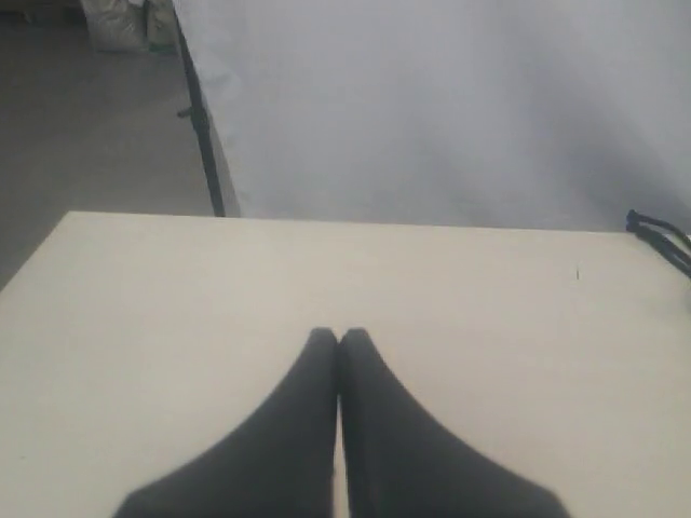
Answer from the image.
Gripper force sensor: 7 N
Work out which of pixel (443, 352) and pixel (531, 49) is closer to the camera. Pixel (443, 352)
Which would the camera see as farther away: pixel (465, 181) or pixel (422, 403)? Pixel (465, 181)
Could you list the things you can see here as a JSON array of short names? ["pale tabletop", "two dark gripper fingers", "black cable or cord", "white-grey hanging sheet", "dark pole", "grey floor", "pale sacks or bags"]
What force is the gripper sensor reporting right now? 7 N
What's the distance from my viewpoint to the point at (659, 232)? 61.1 cm
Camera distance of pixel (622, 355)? 47.0 cm
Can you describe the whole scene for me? Two dark gripper fingers point out over a pale, mostly bare tabletop, with something black and cord-like at its right edge. Behind the table hangs a whitish-grey sheet beside a dark pole. To the left there is a grey floor, with what look like pale sacks in the far background.
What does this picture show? It shows a robot gripper's dark fingers over a nearly empty cream-coloured table, with a light sheet hanging behind it.
